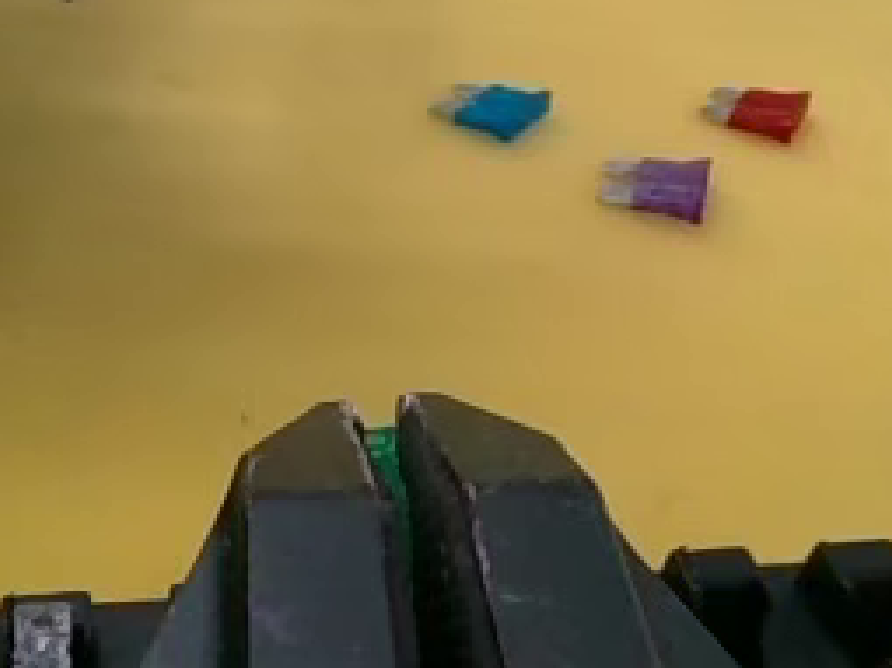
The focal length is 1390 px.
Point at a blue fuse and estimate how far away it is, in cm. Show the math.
Location: (487, 106)
Edge pixels: (439, 104), (536, 118)
Span in the image = √((536 - 439)² + (118 - 104)²) = 98 px
True span ≈ 1.9 cm
Depth = focal length · true span / span in the image = 1390 · 1.9 / 98 = 26.9 cm
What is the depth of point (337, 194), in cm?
23.7
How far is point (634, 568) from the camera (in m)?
0.078
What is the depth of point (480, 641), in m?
0.069
